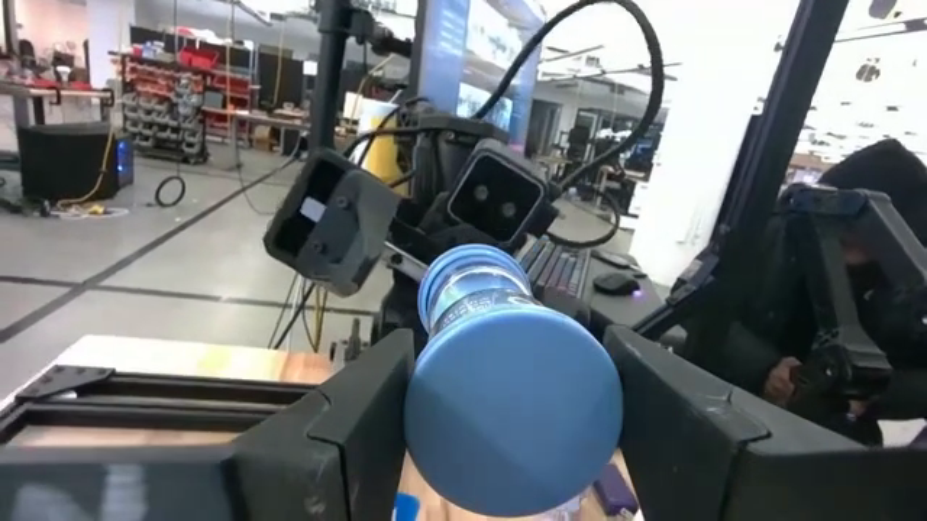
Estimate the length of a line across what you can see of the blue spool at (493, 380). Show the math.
Real size ≈ 4.0 cm
Opposite edges: (415, 371), (620, 396)
Size in pixels = √((620 − 415)² + (396 − 371)²) = 207 px
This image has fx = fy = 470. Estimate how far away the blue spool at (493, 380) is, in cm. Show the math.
Depth = focal length × real size ÷ size in pixels = 470 × 4.0 ÷ 207 = 9.1 cm
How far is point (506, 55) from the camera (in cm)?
105.9
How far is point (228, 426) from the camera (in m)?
0.49
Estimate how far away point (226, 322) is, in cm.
236.8
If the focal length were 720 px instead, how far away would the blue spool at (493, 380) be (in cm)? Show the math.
Depth = focal length × real size ÷ size in pixels = 720 × 4.0 ÷ 207 = 13.9 cm
